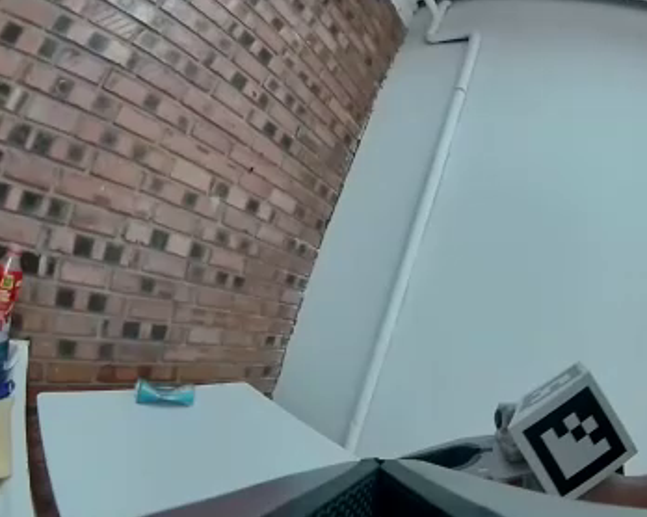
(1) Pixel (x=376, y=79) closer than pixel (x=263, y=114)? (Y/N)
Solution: N.
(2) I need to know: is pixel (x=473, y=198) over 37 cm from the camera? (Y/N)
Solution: Y.
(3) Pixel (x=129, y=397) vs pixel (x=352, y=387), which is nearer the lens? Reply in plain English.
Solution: Pixel (x=129, y=397) sits closer.
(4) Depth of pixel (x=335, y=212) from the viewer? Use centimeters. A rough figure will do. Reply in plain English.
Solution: About 116 cm.
